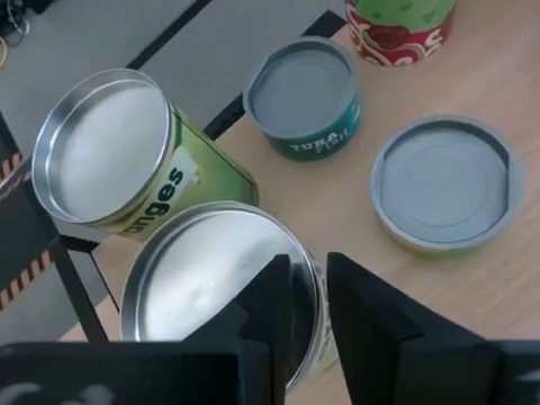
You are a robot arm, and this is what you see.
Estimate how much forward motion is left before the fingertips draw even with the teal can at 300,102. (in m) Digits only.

0.118

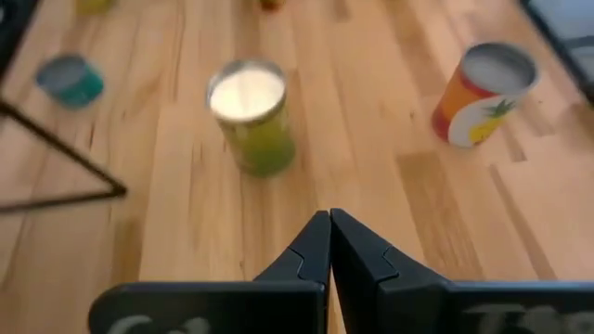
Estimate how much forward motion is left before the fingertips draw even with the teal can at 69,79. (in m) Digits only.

0.280

